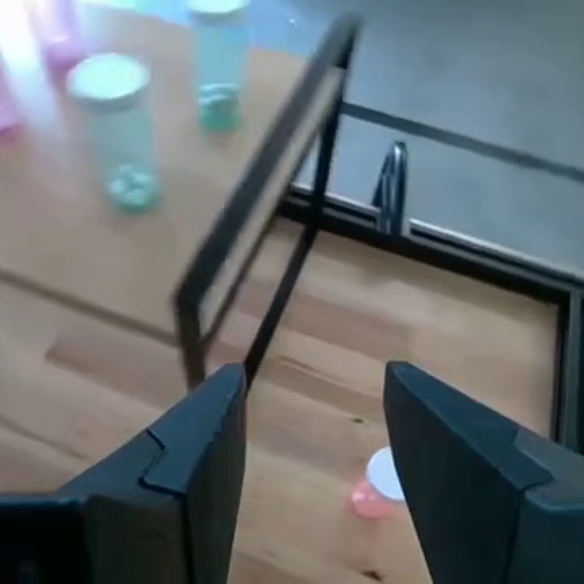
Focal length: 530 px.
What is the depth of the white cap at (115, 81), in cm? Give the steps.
Physical size ~ 2.8 cm
Opposite edges: (67, 81), (148, 81)
Size in the image = 148 - 67 = 81 px
Depth = focal length * physical size / size in the image = 530 * 2.8 / 81 = 18.3 cm
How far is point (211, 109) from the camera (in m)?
0.265
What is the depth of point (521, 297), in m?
0.416
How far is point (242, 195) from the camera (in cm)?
20.3
